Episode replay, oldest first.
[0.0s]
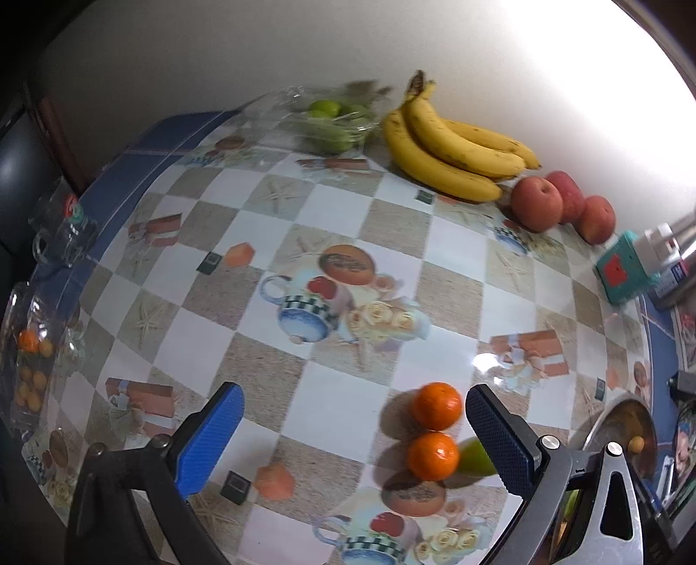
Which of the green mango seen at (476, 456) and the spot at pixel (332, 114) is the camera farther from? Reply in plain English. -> Between the spot at pixel (332, 114) and the green mango seen at (476, 456), the one that lies farther from the camera is the spot at pixel (332, 114).
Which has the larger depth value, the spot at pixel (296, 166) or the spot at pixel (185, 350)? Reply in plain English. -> Measured from the camera, the farther of the spot at pixel (296, 166) and the spot at pixel (185, 350) is the spot at pixel (296, 166).
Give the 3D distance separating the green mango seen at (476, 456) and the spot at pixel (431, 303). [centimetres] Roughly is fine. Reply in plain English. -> The segment joining the green mango seen at (476, 456) and the spot at pixel (431, 303) has a length of 14 centimetres.
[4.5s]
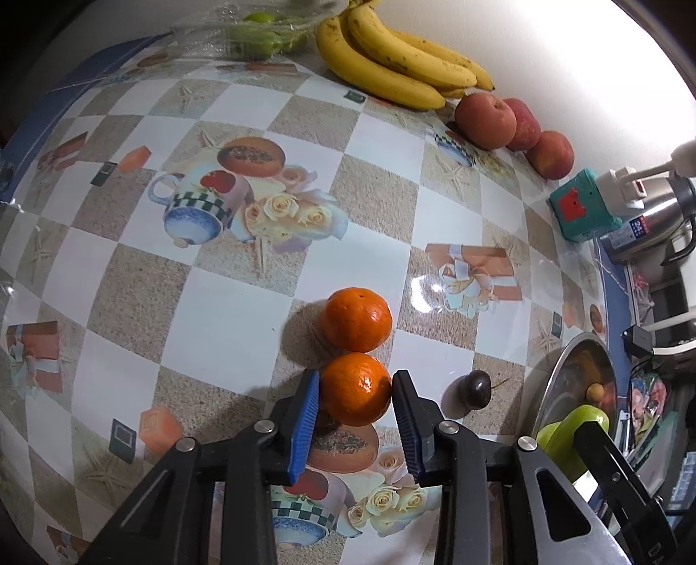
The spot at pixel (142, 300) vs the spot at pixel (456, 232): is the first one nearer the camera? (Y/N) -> Y.
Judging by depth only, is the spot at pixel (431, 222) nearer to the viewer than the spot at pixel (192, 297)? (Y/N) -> N.
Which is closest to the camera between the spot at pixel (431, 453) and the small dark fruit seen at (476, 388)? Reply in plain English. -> Out of the spot at pixel (431, 453) and the small dark fruit seen at (476, 388), closest to the camera is the spot at pixel (431, 453).
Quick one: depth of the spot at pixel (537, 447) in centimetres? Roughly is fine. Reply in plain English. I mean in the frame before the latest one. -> The spot at pixel (537, 447) lies at roughly 6 centimetres from the camera.
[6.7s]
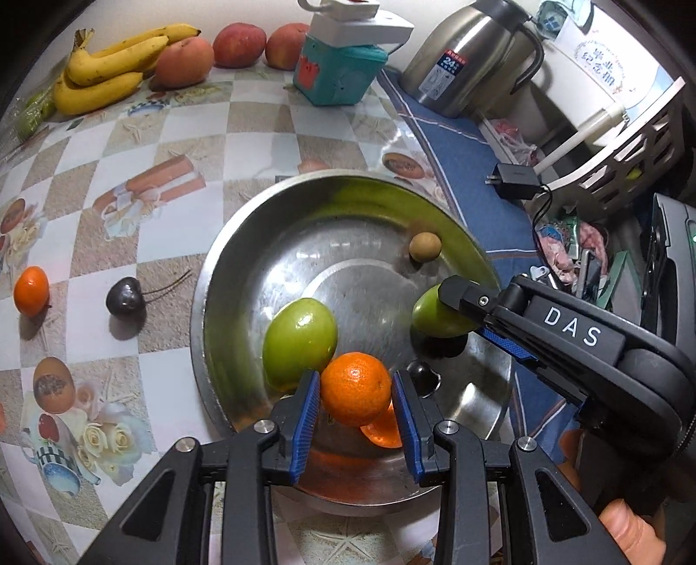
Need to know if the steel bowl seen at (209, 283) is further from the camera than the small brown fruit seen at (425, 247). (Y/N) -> N.
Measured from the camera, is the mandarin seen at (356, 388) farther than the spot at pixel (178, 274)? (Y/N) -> N.
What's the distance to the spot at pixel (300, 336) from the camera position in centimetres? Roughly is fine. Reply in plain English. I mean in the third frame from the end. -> The spot at pixel (300, 336) has a depth from the camera of 21 centimetres.
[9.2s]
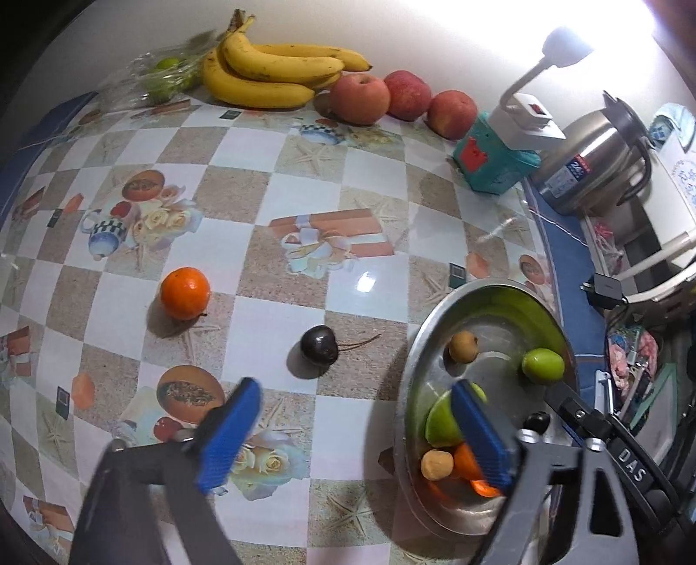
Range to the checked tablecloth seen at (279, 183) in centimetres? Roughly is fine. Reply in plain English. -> The range from the camera to the checked tablecloth seen at (279, 183) is 22 centimetres.
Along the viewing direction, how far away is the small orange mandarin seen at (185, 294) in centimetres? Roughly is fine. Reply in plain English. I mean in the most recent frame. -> In camera coordinates, the small orange mandarin seen at (185, 294) has a depth of 14 centimetres.
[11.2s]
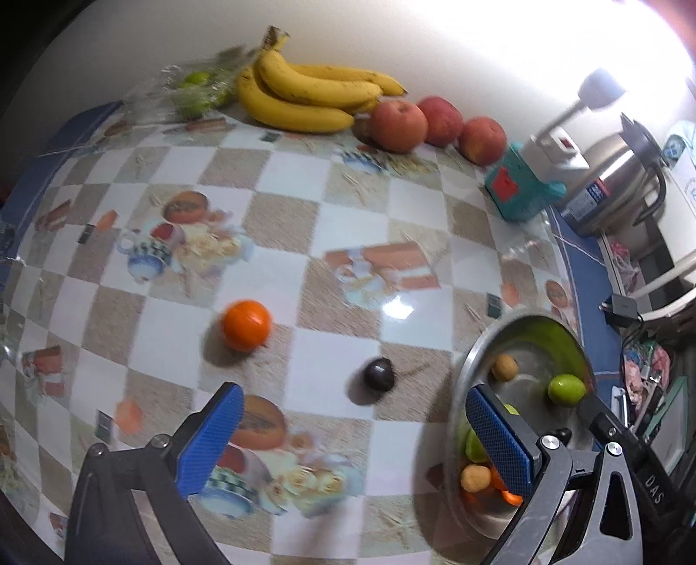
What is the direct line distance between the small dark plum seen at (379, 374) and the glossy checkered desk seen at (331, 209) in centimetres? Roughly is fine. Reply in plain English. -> Straight-line distance, the small dark plum seen at (379, 374) to the glossy checkered desk seen at (331, 209): 16 centimetres.
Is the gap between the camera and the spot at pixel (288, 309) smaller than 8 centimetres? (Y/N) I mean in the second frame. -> N.
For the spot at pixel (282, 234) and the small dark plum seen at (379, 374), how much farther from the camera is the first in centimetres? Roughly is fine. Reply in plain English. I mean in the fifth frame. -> From the camera, the spot at pixel (282, 234) is more distant than the small dark plum seen at (379, 374) by 4 centimetres.
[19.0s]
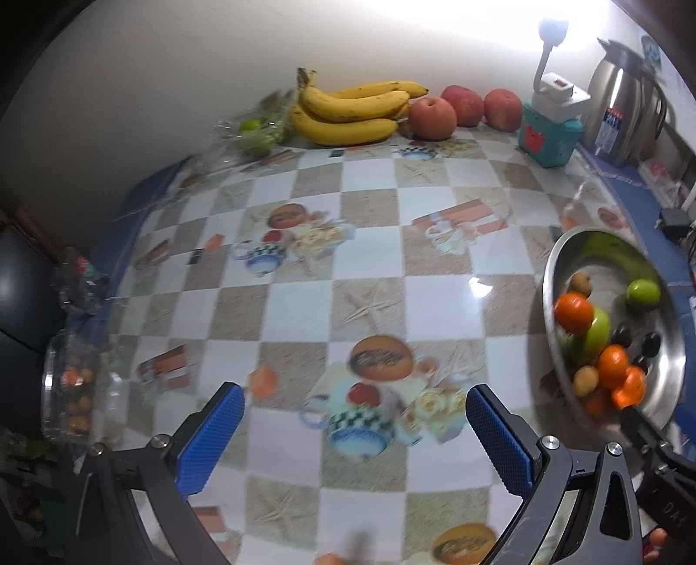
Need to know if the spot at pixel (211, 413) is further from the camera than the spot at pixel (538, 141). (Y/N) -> N.
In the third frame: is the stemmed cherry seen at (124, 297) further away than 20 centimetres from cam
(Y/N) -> N.
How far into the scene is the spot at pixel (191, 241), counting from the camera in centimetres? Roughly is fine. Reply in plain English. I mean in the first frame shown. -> From the lens, the spot at pixel (191, 241) is about 25 centimetres away.
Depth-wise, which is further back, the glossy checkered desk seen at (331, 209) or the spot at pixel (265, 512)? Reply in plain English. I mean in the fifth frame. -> As for the glossy checkered desk seen at (331, 209) and the spot at pixel (265, 512), the farther away is the glossy checkered desk seen at (331, 209).
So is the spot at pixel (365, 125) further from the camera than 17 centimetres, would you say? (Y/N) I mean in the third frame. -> Y.
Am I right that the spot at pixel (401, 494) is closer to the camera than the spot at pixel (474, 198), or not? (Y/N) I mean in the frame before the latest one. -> Y.
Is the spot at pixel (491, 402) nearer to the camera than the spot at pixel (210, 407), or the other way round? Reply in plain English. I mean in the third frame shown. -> Out of the spot at pixel (210, 407) and the spot at pixel (491, 402), closest to the camera is the spot at pixel (210, 407).
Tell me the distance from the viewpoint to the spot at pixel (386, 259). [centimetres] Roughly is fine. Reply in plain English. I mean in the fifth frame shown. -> The range from the camera to the spot at pixel (386, 259) is 24 centimetres.
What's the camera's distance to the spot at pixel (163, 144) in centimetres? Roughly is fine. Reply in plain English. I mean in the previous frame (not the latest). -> The spot at pixel (163, 144) sits 23 centimetres from the camera.
